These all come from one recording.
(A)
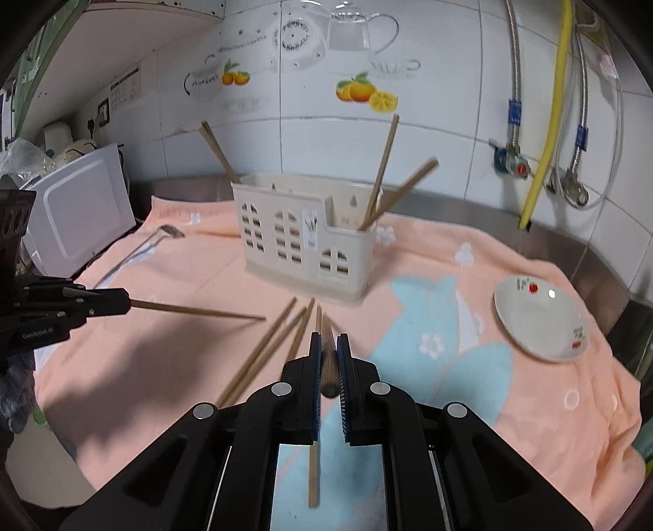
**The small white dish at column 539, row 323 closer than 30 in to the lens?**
Yes

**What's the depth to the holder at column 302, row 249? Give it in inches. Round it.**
12

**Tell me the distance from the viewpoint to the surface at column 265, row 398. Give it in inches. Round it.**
3

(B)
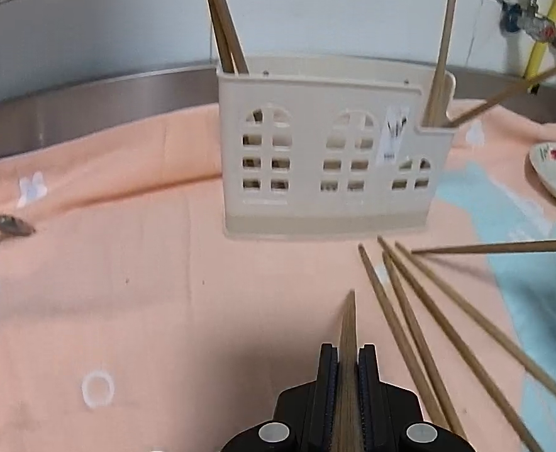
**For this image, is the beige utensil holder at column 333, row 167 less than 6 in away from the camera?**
No

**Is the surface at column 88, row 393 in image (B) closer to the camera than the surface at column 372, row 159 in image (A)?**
Yes

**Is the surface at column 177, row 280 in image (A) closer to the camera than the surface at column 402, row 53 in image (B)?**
Yes

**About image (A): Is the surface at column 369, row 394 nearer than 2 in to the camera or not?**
No

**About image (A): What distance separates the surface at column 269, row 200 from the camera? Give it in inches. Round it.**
11

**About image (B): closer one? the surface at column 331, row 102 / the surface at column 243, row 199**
surface at column 331, row 102

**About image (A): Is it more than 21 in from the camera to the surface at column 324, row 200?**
No

